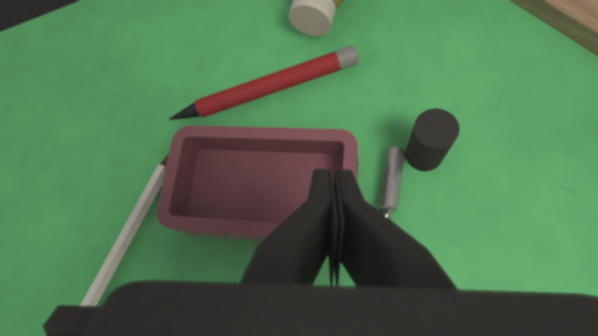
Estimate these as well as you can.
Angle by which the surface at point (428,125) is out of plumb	90°
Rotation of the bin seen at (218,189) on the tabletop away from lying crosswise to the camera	6°
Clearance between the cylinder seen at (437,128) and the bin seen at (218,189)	0.030 m
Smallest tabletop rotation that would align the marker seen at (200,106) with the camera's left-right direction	16°
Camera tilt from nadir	20°
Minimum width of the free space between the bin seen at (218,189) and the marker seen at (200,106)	0.018 m
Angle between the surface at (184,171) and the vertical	0°
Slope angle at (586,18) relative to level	1°
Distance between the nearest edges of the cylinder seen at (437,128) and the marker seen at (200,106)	0.065 m
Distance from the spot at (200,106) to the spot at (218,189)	0.061 m
